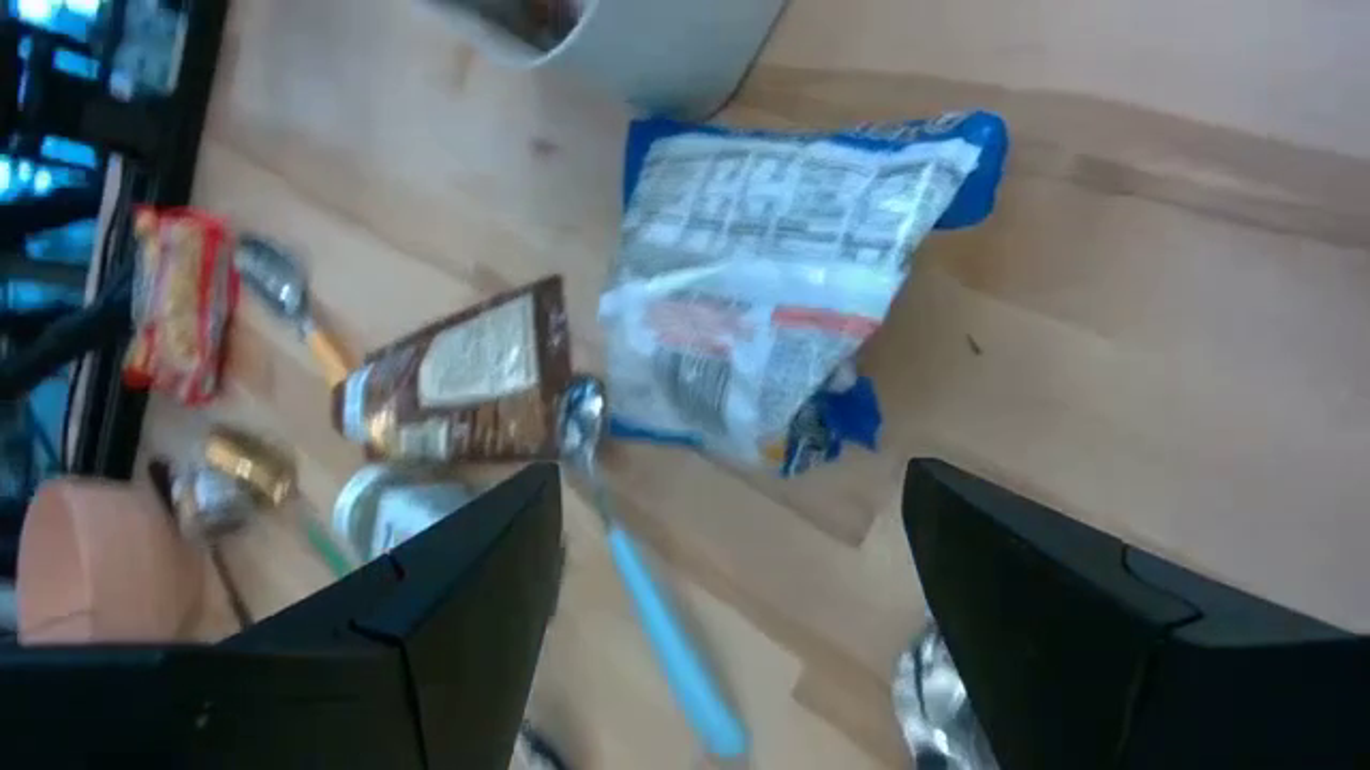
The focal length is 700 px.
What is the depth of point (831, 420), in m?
0.188
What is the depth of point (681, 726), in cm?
25.9
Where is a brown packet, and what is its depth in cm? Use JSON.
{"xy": [450, 396], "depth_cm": 31.8}
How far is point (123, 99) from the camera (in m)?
0.487
